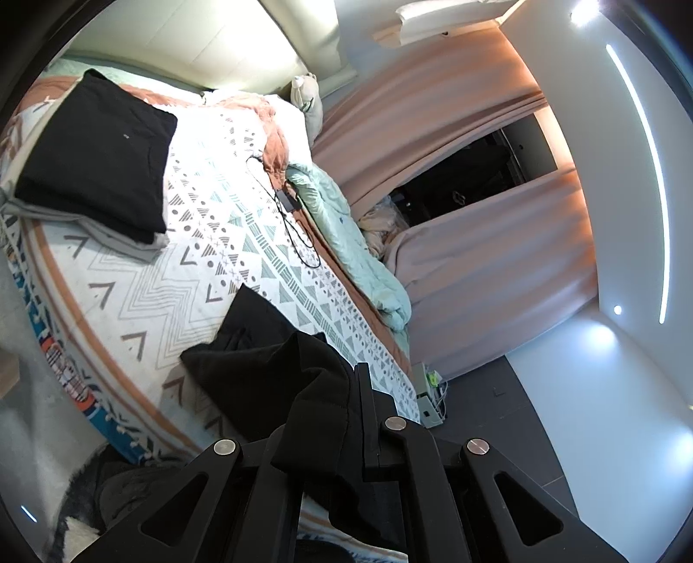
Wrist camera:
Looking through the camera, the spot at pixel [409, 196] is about 1.99m away.
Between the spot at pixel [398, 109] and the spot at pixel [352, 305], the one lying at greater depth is the spot at pixel [398, 109].
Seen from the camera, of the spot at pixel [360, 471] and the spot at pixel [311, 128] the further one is the spot at pixel [311, 128].
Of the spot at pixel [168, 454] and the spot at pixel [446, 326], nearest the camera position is the spot at pixel [168, 454].
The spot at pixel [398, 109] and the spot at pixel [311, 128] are 0.62m apart.
